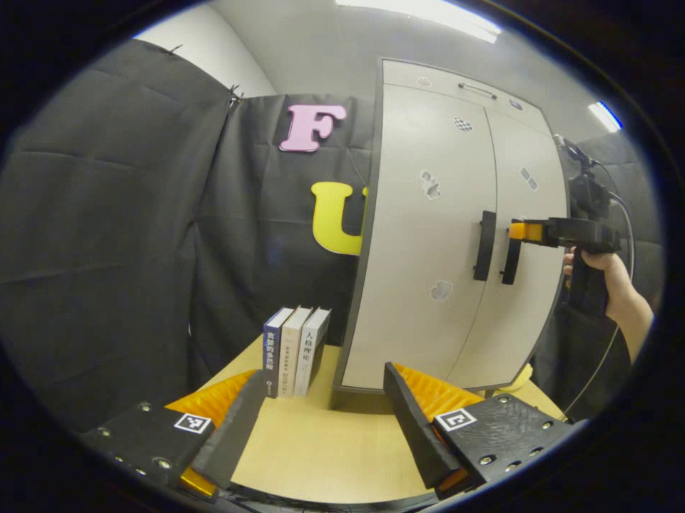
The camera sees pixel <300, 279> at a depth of 90 cm.
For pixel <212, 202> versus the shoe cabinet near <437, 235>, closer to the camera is the shoe cabinet near <437, 235>.
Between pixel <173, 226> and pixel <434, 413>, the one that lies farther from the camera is pixel <173, 226>.
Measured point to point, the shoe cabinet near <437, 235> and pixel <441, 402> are 37 cm apart.
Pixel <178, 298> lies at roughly 71 cm from the camera.
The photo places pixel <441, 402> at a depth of 9 cm.
